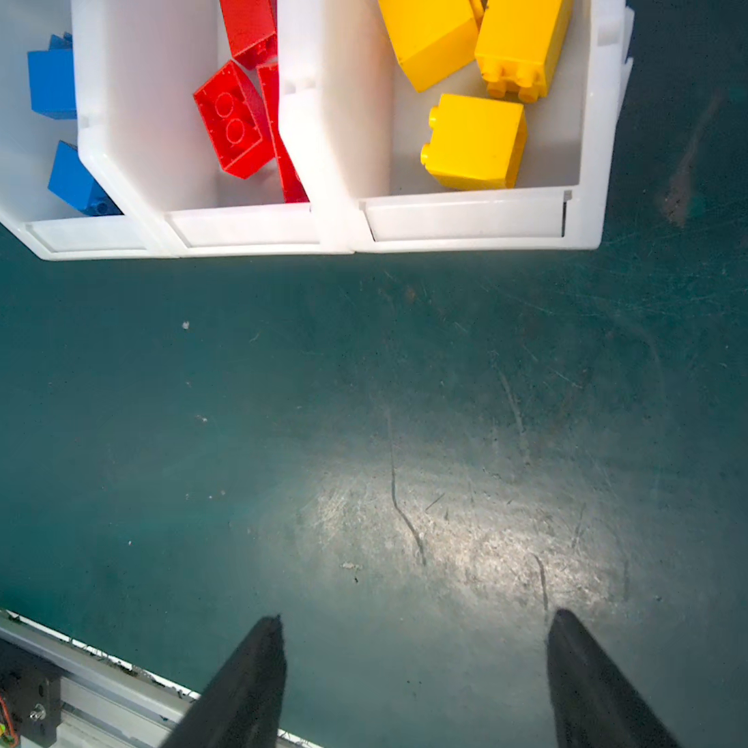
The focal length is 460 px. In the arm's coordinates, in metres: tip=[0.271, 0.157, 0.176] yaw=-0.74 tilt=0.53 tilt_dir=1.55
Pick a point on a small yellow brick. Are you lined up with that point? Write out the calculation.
Small yellow brick: pixel (432, 26)
Spot straight below the gripper: (509, 459)
Error right in the image: about -0.032 m
Error up in the image: about 0.193 m
Image right, in the arm's axes = (cos(yaw), sin(yaw)) = (cos(-0.74), sin(-0.74)) = (0.738, -0.674)
Image up, in the arm's axes = (-sin(yaw), cos(yaw)) = (0.674, 0.738)
Move = error right * image right + error up * image up = -0.032 * (0.738, -0.674) + 0.193 * (0.674, 0.738) = (0.106, 0.164) m
Goal = tip + move = (0.271, 0.157) + (0.106, 0.164) = (0.377, 0.321) m
Length of the move = sqrt(0.106^2 + 0.164^2) = 0.195 m
Lined up (within 0.02 m)? 0.195 >= 0.02, so no
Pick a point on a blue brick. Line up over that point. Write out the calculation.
Blue brick: pixel (72, 183)
Spot straight below the gripper: (509, 459)
Error right in the image: about -0.276 m
Error up in the image: about 0.156 m
Image right, in the arm's axes = (cos(yaw), sin(yaw)) = (cos(-0.74), sin(-0.74)) = (0.738, -0.674)
Image up, in the arm's axes = (-sin(yaw), cos(yaw)) = (0.674, 0.738)
Move = error right * image right + error up * image up = -0.276 * (0.738, -0.674) + 0.156 * (0.674, 0.738) = (-0.099, 0.301) m
Goal = tip + move = (0.271, 0.157) + (-0.099, 0.301) = (0.172, 0.458) m
Length of the move = sqrt((-0.099)^2 + 0.301^2) = 0.317 m
Lined up before moving (within 0.02 m)? 0.317 >= 0.02, so no
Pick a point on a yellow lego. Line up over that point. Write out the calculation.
Yellow lego: pixel (478, 140)
Spot straight below the gripper: (509, 459)
Error right in the image: about -0.012 m
Error up in the image: about 0.144 m
Image right, in the arm's axes = (cos(yaw), sin(yaw)) = (cos(-0.74), sin(-0.74)) = (0.738, -0.674)
Image up, in the arm's axes = (-sin(yaw), cos(yaw)) = (0.674, 0.738)
Move = error right * image right + error up * image up = -0.012 * (0.738, -0.674) + 0.144 * (0.674, 0.738) = (0.088, 0.114) m
Goal = tip + move = (0.271, 0.157) + (0.088, 0.114) = (0.359, 0.271) m
Length of the move = sqrt(0.088^2 + 0.114^2) = 0.144 m
Lined up before moving (within 0.02 m)? 0.144 >= 0.02, so no
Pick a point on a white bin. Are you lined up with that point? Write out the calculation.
White bin: pixel (150, 46)
Spot straight below the gripper: (509, 459)
Error right in the image: about -0.183 m
Error up in the image: about 0.205 m
Image right, in the arm's axes = (cos(yaw), sin(yaw)) = (cos(-0.74), sin(-0.74)) = (0.738, -0.674)
Image up, in the arm's axes = (-sin(yaw), cos(yaw)) = (0.674, 0.738)
Move = error right * image right + error up * image up = -0.183 * (0.738, -0.674) + 0.205 * (0.674, 0.738) = (0.003, 0.275) m
Goal = tip + move = (0.271, 0.157) + (0.003, 0.275) = (0.274, 0.432) m
Length of the move = sqrt(0.003^2 + 0.275^2) = 0.275 m
Lined up (within 0.02 m)? 0.275 >= 0.02, so no
